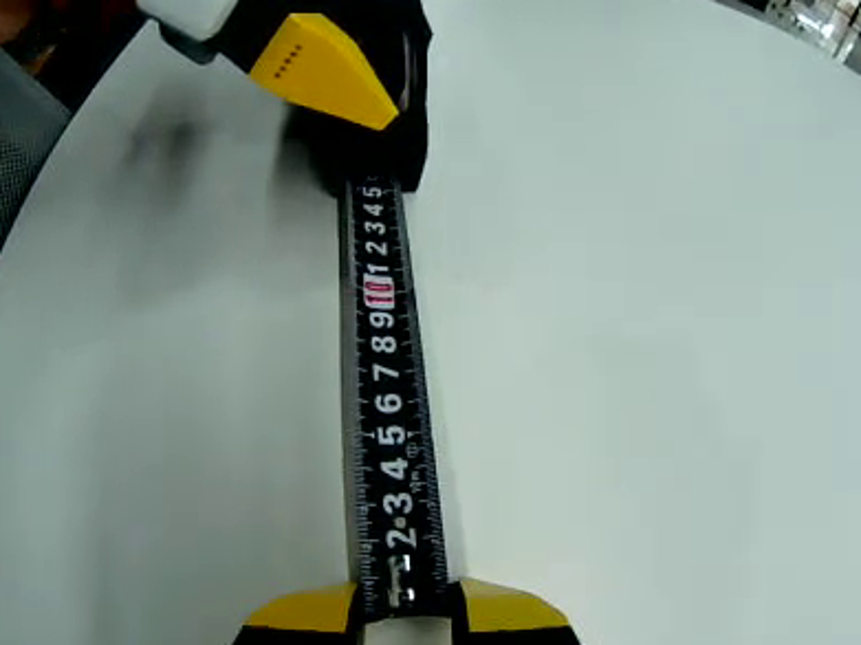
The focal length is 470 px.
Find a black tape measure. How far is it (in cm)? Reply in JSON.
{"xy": [397, 516], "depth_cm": 12.2}
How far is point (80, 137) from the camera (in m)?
0.231
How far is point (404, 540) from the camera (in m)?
0.118
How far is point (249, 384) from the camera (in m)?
0.154
